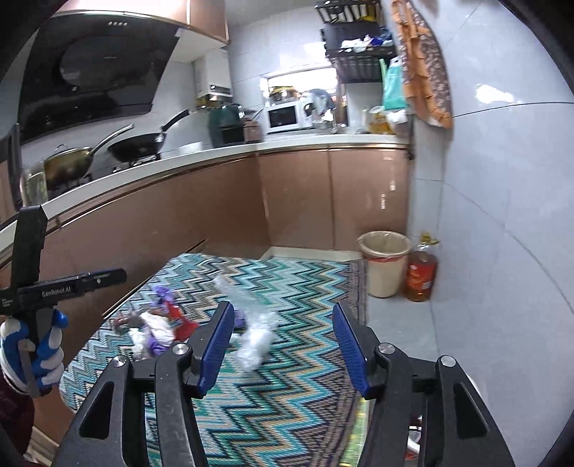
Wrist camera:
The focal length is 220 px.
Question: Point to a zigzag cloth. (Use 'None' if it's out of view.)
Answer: (x=287, y=283)

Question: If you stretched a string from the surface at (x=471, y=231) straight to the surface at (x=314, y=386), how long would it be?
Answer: about 68.9 cm

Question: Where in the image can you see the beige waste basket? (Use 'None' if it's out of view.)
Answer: (x=382, y=262)

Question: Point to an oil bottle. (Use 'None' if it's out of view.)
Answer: (x=419, y=269)

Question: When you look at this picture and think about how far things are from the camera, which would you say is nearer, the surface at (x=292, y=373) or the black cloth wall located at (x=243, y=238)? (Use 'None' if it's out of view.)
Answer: None

